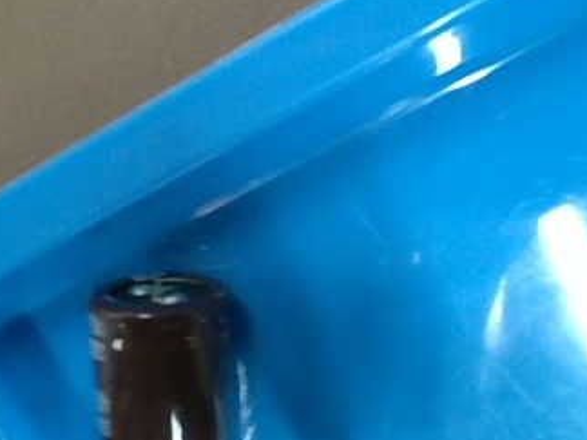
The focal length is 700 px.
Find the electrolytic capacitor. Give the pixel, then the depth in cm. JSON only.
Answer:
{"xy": [163, 424], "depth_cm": 13.4}

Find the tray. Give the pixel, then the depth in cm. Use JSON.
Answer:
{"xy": [538, 33], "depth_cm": 14.1}

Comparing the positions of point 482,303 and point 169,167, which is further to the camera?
point 482,303

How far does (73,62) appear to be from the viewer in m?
0.155

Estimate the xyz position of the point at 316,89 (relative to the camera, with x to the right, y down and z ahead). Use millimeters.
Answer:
(4, -21, 117)

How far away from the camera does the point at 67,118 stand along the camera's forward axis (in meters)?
0.158

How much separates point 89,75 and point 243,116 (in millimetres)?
54

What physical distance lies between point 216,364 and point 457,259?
0.055 meters

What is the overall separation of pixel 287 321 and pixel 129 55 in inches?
2.69

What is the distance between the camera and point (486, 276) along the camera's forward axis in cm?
15.1

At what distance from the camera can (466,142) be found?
5.73 inches

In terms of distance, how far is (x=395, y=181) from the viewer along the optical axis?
0.488ft

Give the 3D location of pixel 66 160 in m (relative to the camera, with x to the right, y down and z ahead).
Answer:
(-0.041, -0.011, 0.124)

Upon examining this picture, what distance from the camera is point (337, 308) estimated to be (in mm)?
156

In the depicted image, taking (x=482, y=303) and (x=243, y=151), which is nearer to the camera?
(x=243, y=151)

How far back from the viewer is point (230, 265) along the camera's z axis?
156mm

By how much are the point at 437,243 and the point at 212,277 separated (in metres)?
0.050

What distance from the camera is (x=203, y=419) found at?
13.7 centimetres
